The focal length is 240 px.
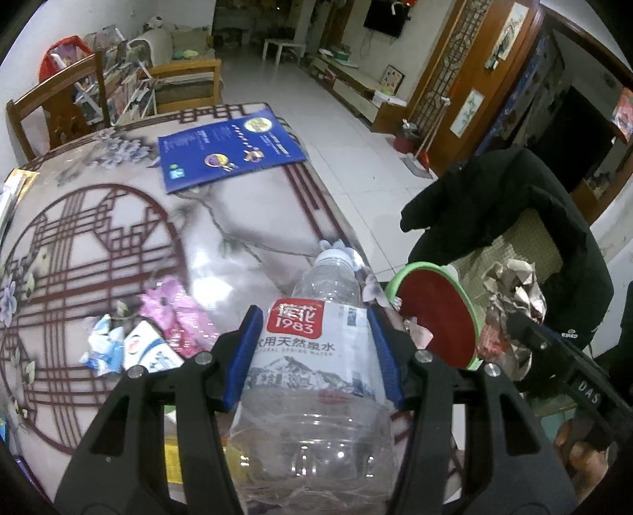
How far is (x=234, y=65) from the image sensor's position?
111.35 inches

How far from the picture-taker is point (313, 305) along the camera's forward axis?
110mm

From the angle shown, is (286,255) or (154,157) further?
(154,157)

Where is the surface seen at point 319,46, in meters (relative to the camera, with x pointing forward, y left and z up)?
(3.118, -0.079, 3.466)

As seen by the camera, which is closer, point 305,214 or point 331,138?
point 305,214

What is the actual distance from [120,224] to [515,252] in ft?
2.700

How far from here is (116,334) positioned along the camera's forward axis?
16.3cm

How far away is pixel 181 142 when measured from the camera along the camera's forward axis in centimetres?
38.0

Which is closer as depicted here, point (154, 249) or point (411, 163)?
point (154, 249)

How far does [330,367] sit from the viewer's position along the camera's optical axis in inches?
3.24

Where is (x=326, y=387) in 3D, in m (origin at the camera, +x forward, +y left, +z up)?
(0.076, -0.004, -0.048)

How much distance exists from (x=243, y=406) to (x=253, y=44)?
19.725ft

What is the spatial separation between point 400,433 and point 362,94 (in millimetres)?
2807

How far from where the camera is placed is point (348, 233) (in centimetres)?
35.9

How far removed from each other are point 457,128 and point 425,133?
1.225ft

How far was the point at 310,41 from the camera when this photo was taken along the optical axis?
3.230 m

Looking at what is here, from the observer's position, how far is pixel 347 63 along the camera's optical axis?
8.562ft

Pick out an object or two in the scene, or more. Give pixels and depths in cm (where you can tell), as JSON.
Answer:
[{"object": "blue booklet", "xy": [230, 151], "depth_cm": 39.4}, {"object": "pink wrapper", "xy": [174, 309], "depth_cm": 21.1}, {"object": "clear plastic water bottle", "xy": [317, 380]}]
